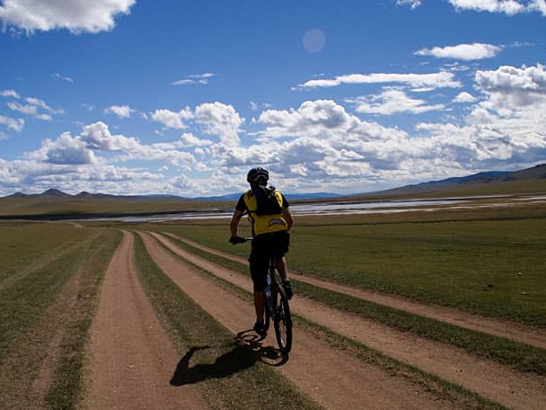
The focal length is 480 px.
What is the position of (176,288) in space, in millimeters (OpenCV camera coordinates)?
(-3229, 2772, 15765)

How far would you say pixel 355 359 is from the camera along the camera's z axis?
8.19 metres

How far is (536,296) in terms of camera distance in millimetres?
13383

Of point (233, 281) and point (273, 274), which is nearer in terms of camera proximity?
point (273, 274)

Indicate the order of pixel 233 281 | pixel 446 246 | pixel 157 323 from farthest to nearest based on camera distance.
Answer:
1. pixel 446 246
2. pixel 233 281
3. pixel 157 323

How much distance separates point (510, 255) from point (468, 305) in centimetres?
1174

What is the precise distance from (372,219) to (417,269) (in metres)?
53.2

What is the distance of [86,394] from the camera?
6754mm

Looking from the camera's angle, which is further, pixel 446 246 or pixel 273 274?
pixel 446 246

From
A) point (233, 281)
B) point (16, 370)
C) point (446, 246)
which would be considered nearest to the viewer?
point (16, 370)

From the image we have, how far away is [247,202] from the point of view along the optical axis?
839cm

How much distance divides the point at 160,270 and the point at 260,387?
1507 cm

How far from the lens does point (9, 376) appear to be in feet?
24.9

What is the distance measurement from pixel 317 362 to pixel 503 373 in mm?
2845

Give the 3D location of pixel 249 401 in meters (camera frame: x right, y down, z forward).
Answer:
(-0.32, 2.63, 6.42)

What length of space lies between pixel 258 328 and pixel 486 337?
440 centimetres

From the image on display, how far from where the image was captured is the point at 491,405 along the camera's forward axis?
20.6 ft

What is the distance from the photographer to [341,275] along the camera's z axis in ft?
61.0

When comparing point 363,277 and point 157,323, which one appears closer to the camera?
point 157,323

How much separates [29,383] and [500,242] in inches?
1087

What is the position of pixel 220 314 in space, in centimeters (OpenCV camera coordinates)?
(-130, 270, 1175)

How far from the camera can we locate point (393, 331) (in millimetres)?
10278

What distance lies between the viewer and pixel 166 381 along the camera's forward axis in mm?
7281
